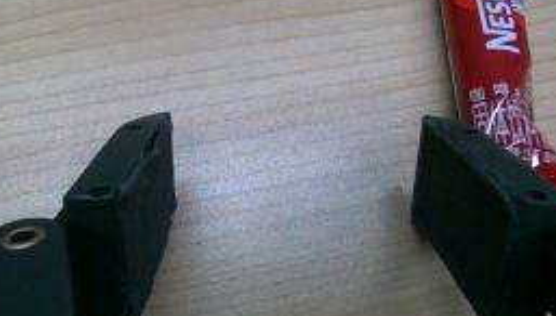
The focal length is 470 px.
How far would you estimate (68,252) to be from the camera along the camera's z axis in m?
0.06

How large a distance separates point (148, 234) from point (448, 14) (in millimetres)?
100

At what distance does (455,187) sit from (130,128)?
5.7 centimetres

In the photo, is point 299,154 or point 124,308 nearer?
point 124,308

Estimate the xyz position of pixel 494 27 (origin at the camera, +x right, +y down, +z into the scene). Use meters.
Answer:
(0.054, -0.033, 0.118)

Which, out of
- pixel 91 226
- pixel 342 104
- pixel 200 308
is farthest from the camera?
pixel 342 104

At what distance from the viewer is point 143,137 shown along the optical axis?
0.259 feet

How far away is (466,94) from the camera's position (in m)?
0.12

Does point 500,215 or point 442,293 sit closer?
point 500,215

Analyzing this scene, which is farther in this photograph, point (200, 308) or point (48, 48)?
point (48, 48)

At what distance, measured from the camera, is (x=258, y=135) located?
11.6 centimetres

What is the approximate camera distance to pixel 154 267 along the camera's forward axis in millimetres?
78

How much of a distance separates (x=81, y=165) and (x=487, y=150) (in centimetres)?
8.6

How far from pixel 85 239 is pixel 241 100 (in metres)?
0.07

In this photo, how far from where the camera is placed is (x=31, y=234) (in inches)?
2.44

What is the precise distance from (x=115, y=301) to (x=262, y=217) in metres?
0.04

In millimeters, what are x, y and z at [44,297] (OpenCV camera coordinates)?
(-26, 16, 52)

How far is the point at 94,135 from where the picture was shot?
112 mm

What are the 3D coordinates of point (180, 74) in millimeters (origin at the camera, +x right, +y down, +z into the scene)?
(-26, -22, 122)

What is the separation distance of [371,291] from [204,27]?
8.2 centimetres

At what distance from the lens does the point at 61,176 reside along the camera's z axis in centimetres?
10.7

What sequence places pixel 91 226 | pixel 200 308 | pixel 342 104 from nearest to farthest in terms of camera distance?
pixel 91 226 → pixel 200 308 → pixel 342 104

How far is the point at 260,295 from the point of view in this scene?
0.10 m
